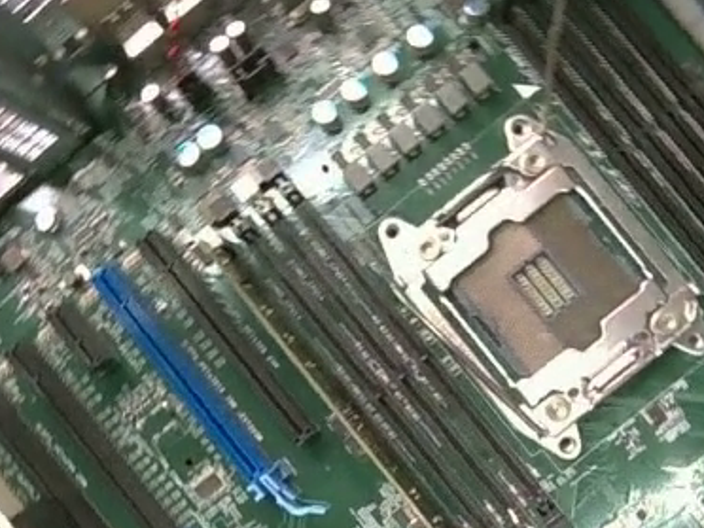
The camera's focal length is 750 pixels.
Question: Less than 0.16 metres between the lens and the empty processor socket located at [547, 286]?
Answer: No.

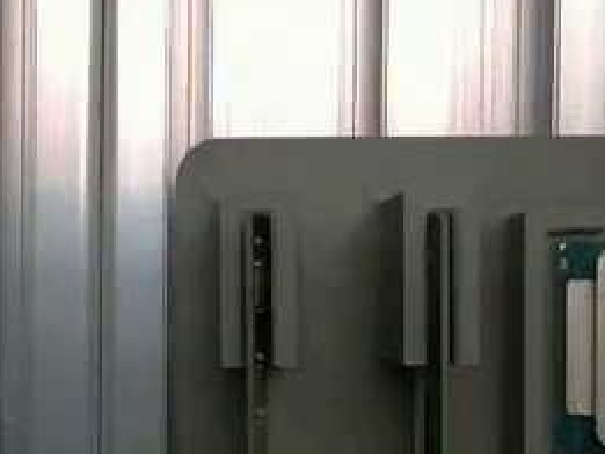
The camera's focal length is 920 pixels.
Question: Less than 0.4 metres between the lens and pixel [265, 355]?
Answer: Yes.

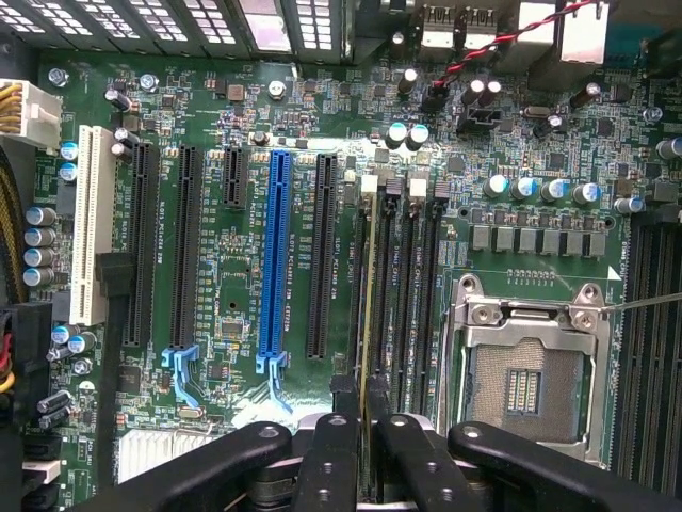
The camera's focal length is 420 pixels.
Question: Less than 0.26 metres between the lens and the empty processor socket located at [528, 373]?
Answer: Yes.

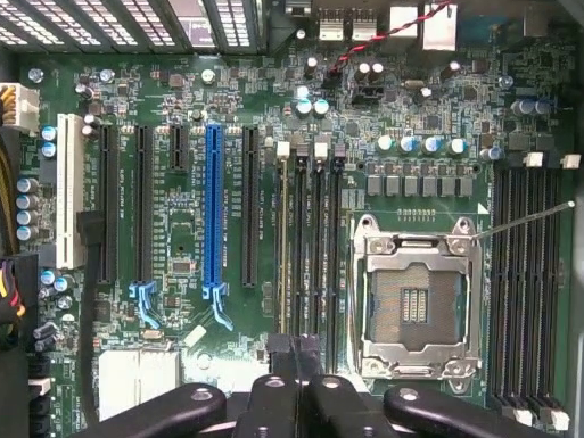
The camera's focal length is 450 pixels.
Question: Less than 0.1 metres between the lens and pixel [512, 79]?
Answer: No.

